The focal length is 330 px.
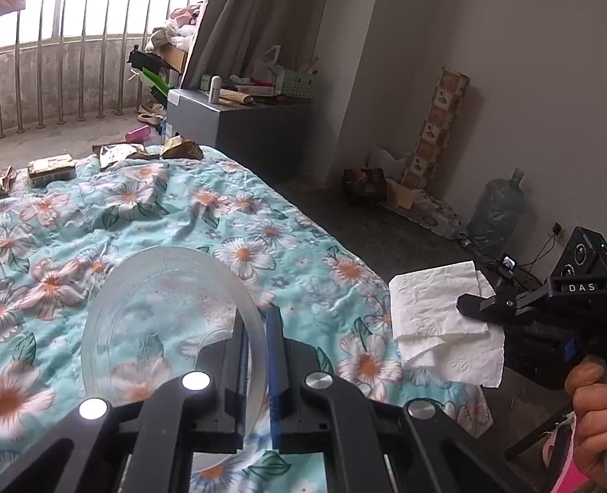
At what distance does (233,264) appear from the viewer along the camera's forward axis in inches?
13.10

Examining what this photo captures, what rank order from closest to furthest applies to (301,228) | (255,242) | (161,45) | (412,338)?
1. (412,338)
2. (255,242)
3. (301,228)
4. (161,45)

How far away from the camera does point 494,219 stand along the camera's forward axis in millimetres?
1512

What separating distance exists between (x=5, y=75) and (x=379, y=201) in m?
2.360

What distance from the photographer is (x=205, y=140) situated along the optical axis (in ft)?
3.865

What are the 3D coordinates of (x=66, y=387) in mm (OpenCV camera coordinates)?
(-166, 105, 177)

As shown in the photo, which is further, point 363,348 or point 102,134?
point 102,134

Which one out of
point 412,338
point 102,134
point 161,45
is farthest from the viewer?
point 102,134

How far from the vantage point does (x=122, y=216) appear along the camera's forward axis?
0.347 m

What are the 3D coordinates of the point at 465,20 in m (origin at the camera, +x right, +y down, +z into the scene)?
(0.997, -1.274, 1.410)

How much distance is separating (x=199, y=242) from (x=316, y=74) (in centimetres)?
147.3

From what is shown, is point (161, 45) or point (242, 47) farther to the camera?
point (161, 45)

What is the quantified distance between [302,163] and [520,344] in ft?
5.251

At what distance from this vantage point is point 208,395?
0.071 m

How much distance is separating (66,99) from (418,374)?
2.424 meters

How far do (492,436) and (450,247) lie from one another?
3.318 feet

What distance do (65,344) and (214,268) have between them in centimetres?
18.8

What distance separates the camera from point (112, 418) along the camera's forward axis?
5.9 cm

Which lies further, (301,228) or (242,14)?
(242,14)

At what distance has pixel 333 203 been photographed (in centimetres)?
161.8

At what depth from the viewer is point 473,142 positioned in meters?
1.677

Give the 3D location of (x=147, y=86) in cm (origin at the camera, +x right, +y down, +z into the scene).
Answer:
(-112.4, -118.7, 203.6)

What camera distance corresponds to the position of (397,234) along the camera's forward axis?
5.037ft
